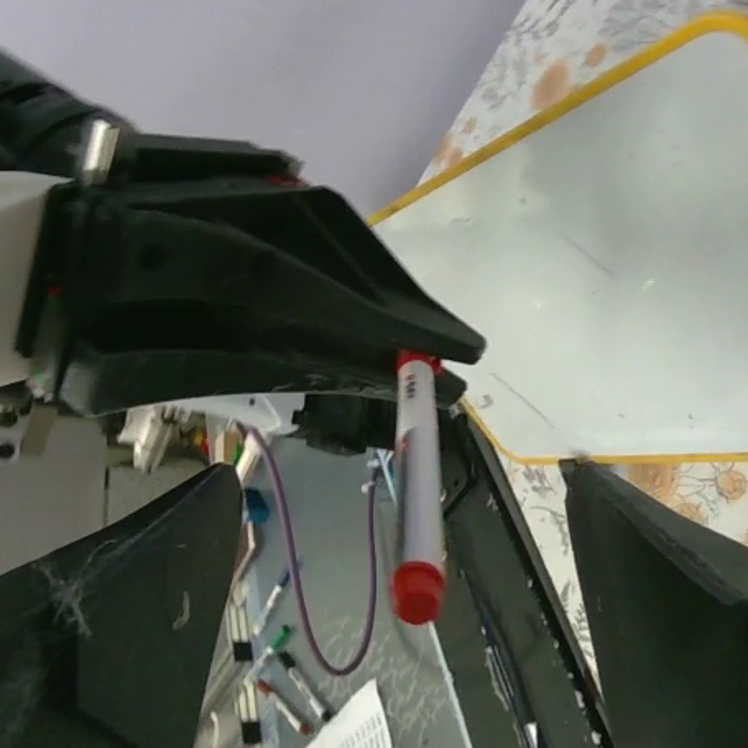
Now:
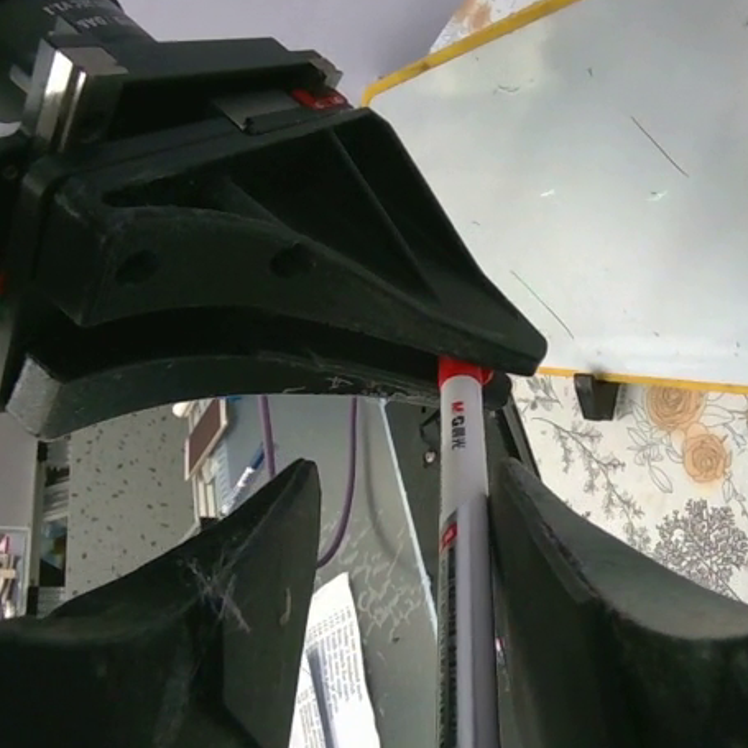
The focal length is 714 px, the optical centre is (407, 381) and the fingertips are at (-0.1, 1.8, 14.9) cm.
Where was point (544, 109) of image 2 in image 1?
[496, 232]
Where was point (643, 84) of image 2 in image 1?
[566, 207]
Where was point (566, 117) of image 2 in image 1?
[513, 237]
